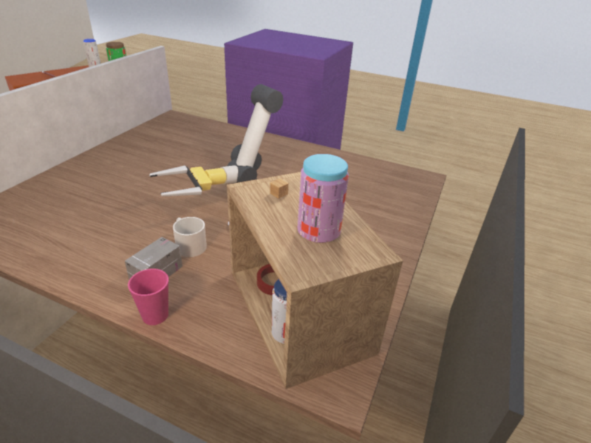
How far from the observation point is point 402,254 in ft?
4.084

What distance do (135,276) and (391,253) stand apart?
574mm

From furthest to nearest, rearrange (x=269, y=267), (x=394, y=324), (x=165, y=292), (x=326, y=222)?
(x=269, y=267)
(x=394, y=324)
(x=165, y=292)
(x=326, y=222)

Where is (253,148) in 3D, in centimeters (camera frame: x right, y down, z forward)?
(-13.5, -23.6, 136.2)

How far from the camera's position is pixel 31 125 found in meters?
1.439

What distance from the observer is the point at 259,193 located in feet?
3.133

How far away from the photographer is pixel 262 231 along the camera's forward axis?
840 mm

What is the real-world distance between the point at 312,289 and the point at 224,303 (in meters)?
0.399

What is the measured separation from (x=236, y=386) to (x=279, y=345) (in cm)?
79.9

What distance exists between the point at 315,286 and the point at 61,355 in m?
1.446

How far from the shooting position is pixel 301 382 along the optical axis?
2.878 feet

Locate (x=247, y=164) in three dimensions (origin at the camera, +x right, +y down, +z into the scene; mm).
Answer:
(-155, -186, 1368)

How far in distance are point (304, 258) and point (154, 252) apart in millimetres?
489

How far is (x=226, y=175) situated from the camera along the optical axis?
1.336 metres

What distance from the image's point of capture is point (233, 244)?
1.064 meters

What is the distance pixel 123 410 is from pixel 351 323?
1.401 ft

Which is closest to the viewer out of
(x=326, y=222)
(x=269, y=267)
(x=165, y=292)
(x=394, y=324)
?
(x=326, y=222)

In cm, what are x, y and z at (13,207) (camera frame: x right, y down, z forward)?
(-89.9, -4.6, 134.2)

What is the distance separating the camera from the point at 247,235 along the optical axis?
1068 mm

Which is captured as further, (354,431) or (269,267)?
(269,267)

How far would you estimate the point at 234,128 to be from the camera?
193.4 cm
